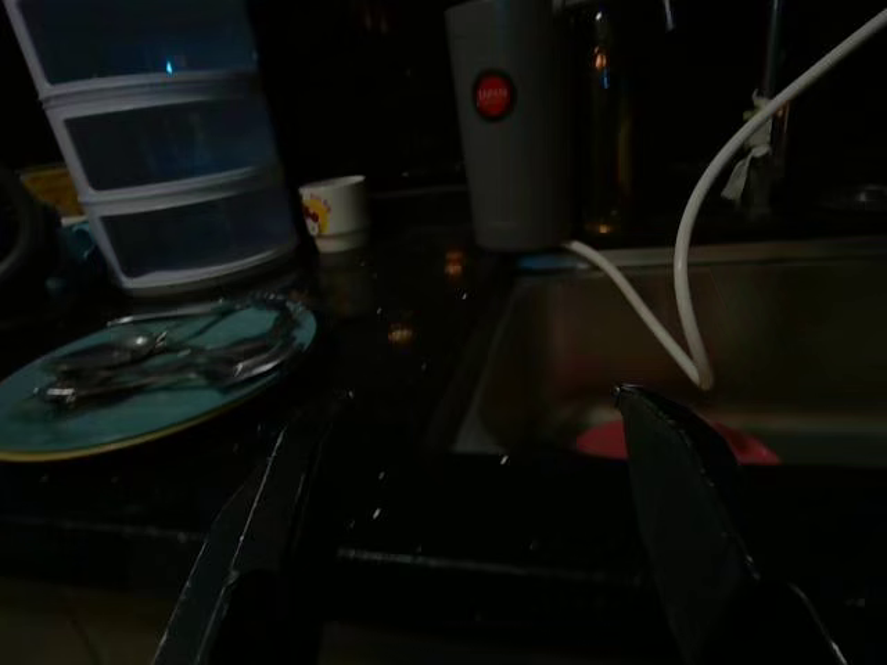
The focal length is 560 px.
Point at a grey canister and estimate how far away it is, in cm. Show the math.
Position in the image: (509, 75)
Edges: (460, 131), (566, 117)
Span in the image = √((566 − 460)² + (131 − 117)²) = 107 px
Physical span ≈ 10.7 cm
Distance from the camera = focal length × physical span / span in the image = 560 × 10.7 / 107 = 56.0 cm
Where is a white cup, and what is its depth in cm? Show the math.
Position in the image: (334, 204)
Edges: (305, 220), (368, 209)
Span in the image = √((368 − 305)² + (220 − 209)²) = 64 px
Physical span ≈ 7.9 cm
Distance from the camera = focal length × physical span / span in the image = 560 × 7.9 / 64 = 69.1 cm
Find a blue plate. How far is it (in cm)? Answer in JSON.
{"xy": [38, 430], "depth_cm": 33.2}
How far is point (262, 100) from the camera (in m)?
0.662
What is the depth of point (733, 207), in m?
0.608
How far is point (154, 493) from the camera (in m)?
0.269
